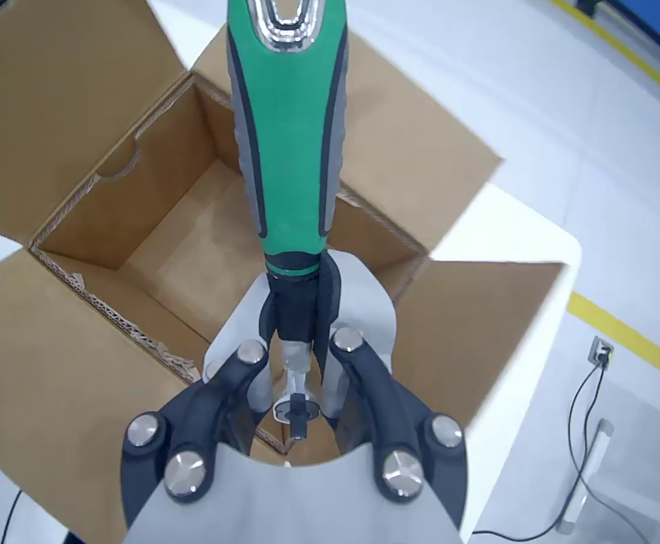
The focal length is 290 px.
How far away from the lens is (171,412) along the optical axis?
7.2 cm

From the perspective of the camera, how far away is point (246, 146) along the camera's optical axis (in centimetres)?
7.1

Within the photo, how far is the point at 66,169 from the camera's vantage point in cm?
23.3

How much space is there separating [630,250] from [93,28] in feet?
6.406

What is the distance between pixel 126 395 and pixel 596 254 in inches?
68.41

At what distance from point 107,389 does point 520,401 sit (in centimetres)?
54.6

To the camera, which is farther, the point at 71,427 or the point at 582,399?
the point at 582,399

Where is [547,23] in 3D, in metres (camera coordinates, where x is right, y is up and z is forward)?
(1.178, 1.332, 1.449)

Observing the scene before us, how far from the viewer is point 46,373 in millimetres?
214

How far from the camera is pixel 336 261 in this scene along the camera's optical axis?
10.9cm

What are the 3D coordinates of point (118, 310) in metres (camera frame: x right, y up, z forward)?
(-0.204, -0.039, 0.270)

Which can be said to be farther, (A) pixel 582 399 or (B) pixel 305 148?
(A) pixel 582 399

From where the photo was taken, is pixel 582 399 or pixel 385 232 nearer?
pixel 385 232

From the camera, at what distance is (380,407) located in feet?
0.232

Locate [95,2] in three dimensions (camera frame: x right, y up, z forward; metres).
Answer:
(-0.183, 0.211, 0.190)

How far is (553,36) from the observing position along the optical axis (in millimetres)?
1444

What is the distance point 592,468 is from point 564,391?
301mm

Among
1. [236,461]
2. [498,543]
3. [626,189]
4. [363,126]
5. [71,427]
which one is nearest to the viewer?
[236,461]

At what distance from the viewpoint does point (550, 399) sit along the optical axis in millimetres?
1180

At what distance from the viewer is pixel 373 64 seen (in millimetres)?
285

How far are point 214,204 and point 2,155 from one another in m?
0.238

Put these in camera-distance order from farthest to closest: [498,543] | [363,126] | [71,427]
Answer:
[498,543] > [363,126] > [71,427]

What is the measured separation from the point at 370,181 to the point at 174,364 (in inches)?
9.95
